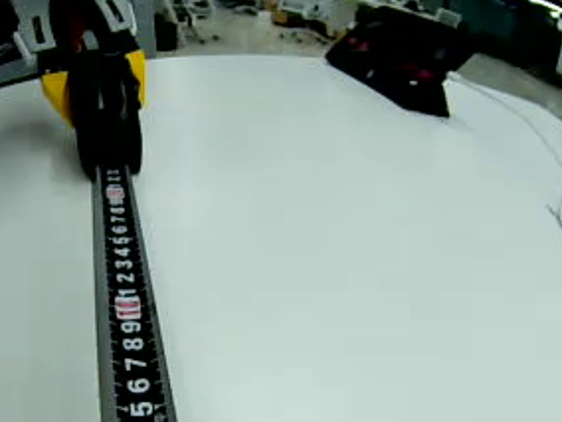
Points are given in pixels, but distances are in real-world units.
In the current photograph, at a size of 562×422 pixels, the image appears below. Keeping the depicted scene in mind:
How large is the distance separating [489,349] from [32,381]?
0.223m

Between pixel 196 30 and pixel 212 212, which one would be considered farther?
pixel 196 30

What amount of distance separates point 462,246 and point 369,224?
0.225 feet

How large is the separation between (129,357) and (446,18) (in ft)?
17.256

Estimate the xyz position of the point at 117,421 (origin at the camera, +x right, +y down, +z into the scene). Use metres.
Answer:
(-0.054, 0.071, 0.121)

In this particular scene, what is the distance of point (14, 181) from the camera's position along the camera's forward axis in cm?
26.5

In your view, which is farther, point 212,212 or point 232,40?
point 232,40

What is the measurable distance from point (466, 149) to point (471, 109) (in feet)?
0.642

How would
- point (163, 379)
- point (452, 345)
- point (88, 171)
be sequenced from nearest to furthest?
1. point (163, 379)
2. point (452, 345)
3. point (88, 171)

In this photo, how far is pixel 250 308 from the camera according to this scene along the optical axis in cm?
19.2

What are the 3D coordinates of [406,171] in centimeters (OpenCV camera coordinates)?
(10.7, -3.7, 34.4)

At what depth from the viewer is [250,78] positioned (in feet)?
1.654

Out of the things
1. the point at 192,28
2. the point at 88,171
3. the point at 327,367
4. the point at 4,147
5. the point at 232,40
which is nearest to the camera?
the point at 327,367

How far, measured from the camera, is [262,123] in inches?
14.98

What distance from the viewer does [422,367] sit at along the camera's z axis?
0.587ft

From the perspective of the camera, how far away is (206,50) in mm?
3272

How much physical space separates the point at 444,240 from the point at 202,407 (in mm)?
196

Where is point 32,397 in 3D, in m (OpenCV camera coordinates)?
(-0.097, 0.071, 0.131)

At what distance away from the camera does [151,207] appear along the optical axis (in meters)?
0.249

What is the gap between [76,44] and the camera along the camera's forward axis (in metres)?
0.313

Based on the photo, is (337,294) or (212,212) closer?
(337,294)

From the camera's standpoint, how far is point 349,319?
0.196 m

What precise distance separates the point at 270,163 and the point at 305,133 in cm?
7.4
